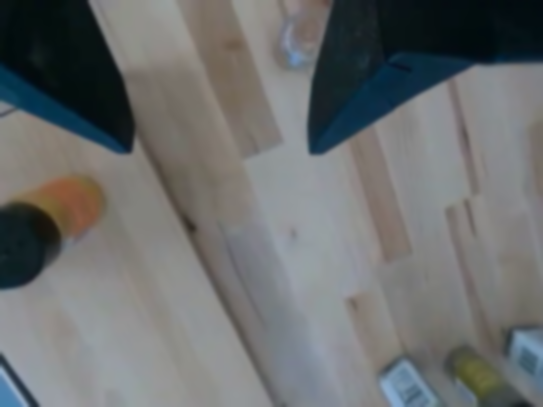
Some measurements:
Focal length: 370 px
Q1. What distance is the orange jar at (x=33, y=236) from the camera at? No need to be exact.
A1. ~7 in.

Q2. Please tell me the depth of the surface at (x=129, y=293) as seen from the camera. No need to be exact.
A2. ~12 in.

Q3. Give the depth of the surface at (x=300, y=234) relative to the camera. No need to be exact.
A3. ~15 in.

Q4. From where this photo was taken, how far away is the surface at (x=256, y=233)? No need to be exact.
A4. ~14 in.

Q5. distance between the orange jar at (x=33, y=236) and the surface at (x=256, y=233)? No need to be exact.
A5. ~8 in.

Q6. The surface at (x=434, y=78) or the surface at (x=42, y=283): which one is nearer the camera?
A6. The surface at (x=434, y=78).

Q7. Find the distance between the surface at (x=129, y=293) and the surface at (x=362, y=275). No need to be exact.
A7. ~9 in.

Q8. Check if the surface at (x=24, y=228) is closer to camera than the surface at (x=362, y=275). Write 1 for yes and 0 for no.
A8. 1

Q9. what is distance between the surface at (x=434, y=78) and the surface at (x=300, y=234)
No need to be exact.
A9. ~12 in.

